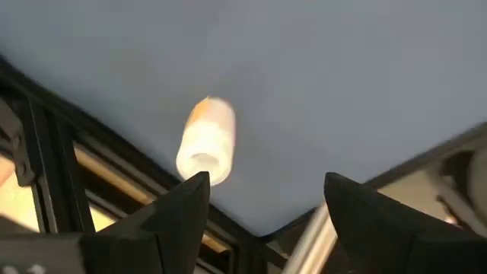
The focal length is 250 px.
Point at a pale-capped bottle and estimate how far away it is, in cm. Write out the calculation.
Pixel: (205, 141)
Edge pixels: (183, 133), (234, 147)
Span in pixels = √((234 - 183)² + (147 - 133)²) = 53 px
Actual span ≈ 3.1 cm
Depth = focal length × actual span / span in pixels = 250 × 3.1 / 53 = 14.6 cm
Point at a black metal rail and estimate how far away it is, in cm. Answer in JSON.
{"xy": [46, 164], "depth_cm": 15.3}
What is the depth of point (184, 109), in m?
0.19
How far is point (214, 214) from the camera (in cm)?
24.2
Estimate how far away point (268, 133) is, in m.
0.20
